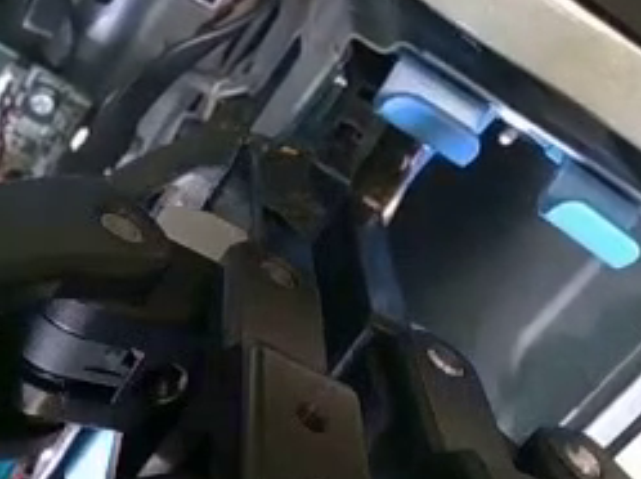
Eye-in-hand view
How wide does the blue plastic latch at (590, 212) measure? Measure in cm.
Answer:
1.0 centimeters
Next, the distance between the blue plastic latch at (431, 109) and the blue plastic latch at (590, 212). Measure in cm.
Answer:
2.9 centimeters
